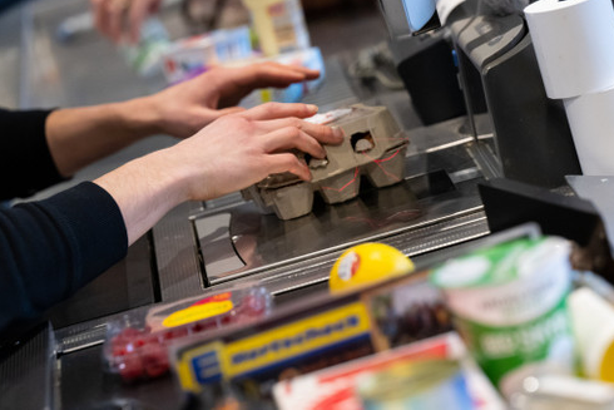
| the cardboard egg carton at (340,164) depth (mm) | 1356 |
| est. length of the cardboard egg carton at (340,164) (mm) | 152 |
